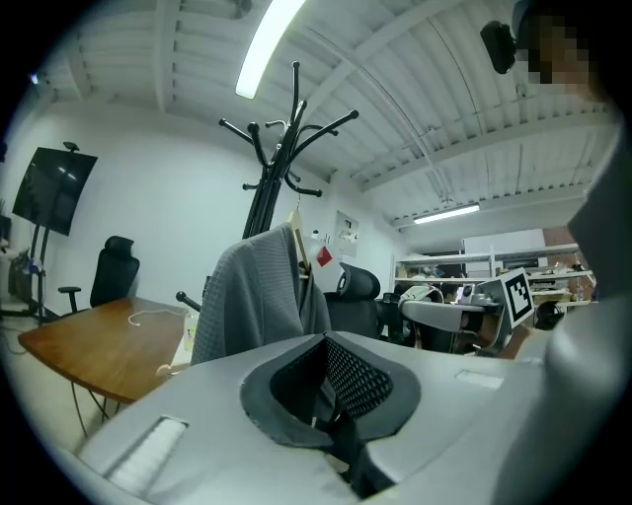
Q: What is the distance between the camera and the spot at (263, 122)?
A: 1.40 m
Q: Distance, the spot at (197, 236) to the spot at (304, 187)?
A: 1.43 m
Q: Give me the direct distance from the spot at (263, 122) to the spot at (431, 188).
A: 2.66 m
